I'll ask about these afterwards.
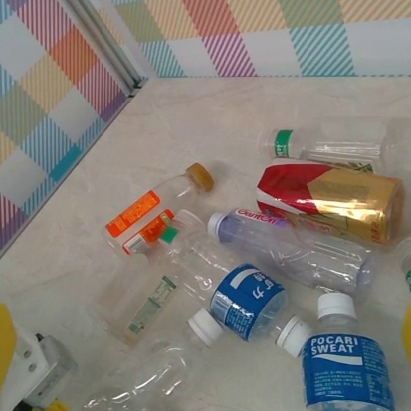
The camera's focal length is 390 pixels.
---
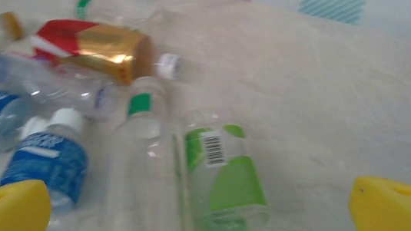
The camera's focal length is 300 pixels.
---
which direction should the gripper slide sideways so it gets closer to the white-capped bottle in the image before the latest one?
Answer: Right.
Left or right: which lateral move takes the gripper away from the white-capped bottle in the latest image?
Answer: Right.
